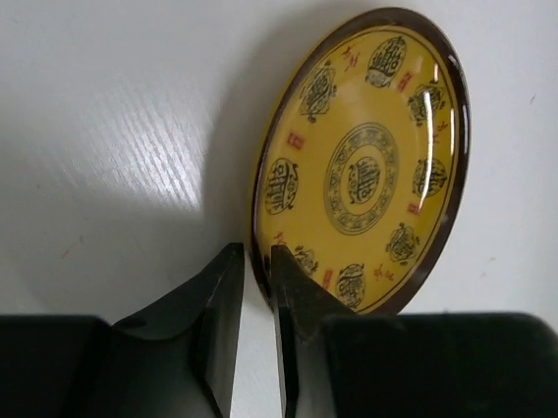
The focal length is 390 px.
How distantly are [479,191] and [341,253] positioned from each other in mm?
152

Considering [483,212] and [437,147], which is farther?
[483,212]

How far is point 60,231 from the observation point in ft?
0.35

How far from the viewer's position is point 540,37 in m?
0.28

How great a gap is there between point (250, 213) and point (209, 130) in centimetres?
3.3

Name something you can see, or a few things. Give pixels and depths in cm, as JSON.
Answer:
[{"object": "white table", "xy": [101, 115], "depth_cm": 10.8}]

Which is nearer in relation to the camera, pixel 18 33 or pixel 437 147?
pixel 18 33

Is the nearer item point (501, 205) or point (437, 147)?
point (437, 147)

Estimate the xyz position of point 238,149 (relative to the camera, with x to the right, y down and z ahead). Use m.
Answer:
(-0.015, -0.021, 0.139)

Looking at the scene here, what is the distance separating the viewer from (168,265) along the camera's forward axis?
0.13 m

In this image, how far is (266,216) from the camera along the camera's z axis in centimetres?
14.7

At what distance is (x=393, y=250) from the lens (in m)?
0.21

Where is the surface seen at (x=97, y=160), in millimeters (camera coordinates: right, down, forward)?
(-53, -14, 110)

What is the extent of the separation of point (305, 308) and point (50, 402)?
5.9 centimetres

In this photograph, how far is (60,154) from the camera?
103mm

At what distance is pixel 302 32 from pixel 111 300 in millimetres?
117

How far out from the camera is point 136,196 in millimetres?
120

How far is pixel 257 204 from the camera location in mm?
140
